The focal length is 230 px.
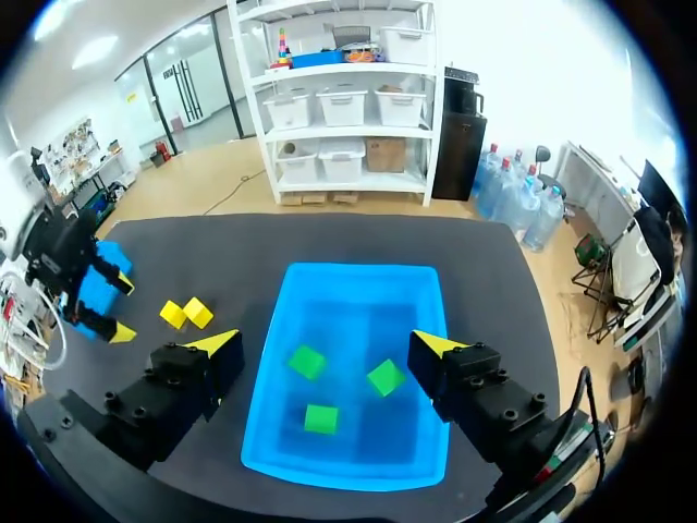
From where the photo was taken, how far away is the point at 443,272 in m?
0.321

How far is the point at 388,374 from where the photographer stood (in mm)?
204

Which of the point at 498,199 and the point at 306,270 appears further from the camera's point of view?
the point at 498,199

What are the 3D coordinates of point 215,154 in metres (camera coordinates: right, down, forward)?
(-1.665, -1.393, 2.682)

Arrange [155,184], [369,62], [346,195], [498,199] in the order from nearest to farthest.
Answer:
[369,62], [498,199], [346,195], [155,184]

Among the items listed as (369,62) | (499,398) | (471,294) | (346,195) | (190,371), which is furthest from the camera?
(346,195)

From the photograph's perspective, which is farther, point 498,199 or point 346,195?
point 346,195

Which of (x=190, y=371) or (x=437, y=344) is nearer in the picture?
(x=190, y=371)

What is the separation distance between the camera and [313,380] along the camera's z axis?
234 millimetres

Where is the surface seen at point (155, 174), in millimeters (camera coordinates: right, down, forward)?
(-2911, -1287, 2730)

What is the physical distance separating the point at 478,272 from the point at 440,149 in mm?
1257

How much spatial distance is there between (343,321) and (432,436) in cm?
17.5

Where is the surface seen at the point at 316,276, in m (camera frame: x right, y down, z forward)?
(-0.021, 0.025, 0.265)

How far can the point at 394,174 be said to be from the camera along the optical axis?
1535 millimetres

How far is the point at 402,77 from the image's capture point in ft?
4.061

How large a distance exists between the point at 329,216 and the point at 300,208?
49.00 inches

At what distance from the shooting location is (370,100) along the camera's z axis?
1.271 m

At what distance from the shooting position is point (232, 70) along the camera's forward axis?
2.149m

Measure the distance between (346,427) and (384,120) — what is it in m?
1.398

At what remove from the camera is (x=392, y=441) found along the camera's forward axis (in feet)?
0.580

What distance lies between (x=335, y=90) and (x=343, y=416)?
1497mm

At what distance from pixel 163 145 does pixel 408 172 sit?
396.8 cm

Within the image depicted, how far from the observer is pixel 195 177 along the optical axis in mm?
2278
